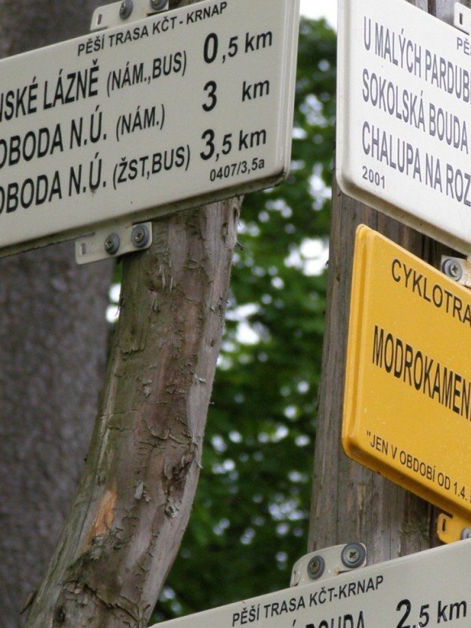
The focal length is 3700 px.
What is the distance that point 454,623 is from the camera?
4.96 metres

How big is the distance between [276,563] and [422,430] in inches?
653

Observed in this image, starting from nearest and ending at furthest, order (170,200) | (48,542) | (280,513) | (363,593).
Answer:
1. (363,593)
2. (170,200)
3. (48,542)
4. (280,513)

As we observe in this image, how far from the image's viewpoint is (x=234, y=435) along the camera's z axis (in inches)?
878

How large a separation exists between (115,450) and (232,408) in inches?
611

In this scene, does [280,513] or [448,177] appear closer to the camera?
[448,177]

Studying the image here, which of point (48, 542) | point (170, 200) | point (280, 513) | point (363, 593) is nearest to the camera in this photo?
point (363, 593)

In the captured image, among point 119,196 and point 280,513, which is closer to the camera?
point 119,196

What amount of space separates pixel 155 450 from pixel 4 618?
567cm

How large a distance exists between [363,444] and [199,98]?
125cm

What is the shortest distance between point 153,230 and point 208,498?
48.9 ft

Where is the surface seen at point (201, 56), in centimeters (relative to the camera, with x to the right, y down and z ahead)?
(-6, -44, 637)

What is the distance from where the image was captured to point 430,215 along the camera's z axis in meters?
5.69

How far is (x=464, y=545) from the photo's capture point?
5.02 m

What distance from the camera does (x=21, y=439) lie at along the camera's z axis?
12738 millimetres

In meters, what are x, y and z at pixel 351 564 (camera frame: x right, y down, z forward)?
(0.18, 0.38, 5.58)

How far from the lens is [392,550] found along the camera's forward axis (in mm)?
5653

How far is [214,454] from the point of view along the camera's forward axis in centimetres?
2231

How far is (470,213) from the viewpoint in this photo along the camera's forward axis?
19.2 feet

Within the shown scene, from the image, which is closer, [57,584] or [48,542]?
[57,584]

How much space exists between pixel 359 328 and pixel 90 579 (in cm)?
138

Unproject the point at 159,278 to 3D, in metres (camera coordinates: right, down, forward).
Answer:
(-0.14, -0.06, 6.80)

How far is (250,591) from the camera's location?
70.7ft
